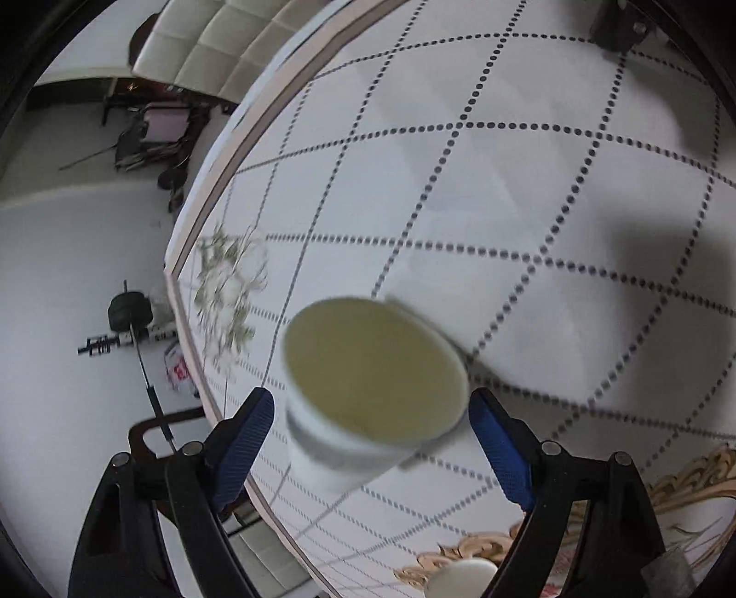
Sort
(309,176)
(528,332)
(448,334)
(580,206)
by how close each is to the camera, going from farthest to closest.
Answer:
(309,176) > (448,334) > (528,332) > (580,206)

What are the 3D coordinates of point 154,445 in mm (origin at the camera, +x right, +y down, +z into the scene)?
(-1475, 921, 1341)

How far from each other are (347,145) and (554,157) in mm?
115

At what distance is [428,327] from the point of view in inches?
5.49

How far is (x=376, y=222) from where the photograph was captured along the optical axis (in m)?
0.148

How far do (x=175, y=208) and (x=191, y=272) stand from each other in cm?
252.7

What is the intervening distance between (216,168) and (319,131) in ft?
0.497

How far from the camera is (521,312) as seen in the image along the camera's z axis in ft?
0.374

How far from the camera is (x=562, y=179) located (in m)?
0.091

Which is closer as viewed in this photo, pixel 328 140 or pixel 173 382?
pixel 328 140

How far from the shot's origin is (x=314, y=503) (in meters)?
0.251

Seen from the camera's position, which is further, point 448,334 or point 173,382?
point 173,382

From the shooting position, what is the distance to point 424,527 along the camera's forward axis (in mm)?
170

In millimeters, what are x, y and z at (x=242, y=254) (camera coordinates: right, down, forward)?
(-114, -50, 231)

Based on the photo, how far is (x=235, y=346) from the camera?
26.8 centimetres

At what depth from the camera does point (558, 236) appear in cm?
9.8

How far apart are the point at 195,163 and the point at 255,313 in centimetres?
247.7

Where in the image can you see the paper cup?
[370,382]
